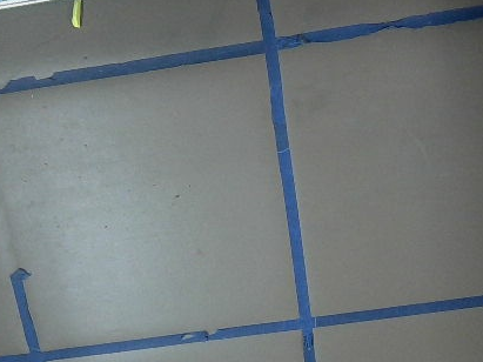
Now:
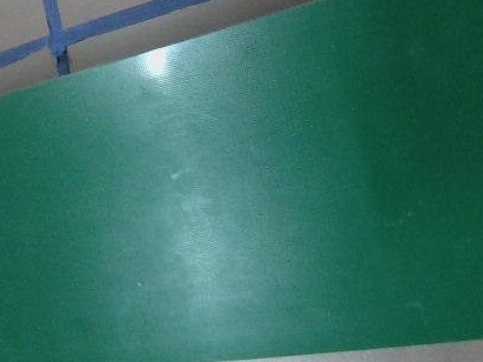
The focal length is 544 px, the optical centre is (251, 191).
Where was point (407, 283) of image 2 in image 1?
out of view
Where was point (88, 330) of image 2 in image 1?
out of view
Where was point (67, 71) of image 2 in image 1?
out of view
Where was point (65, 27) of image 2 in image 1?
out of view
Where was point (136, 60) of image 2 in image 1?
out of view
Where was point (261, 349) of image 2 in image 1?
out of view
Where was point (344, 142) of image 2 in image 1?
out of view
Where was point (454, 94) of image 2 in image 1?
out of view
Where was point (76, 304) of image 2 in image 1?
out of view
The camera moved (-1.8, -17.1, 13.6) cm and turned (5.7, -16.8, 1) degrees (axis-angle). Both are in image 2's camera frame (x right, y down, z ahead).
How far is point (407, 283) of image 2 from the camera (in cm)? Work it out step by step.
Match in image 1: out of view, so can't triangulate
Depth by eye ≈ 22.8 cm
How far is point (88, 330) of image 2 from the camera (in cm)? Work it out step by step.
Match in image 1: out of view, so can't triangulate
Depth by eye ≈ 28.0 cm
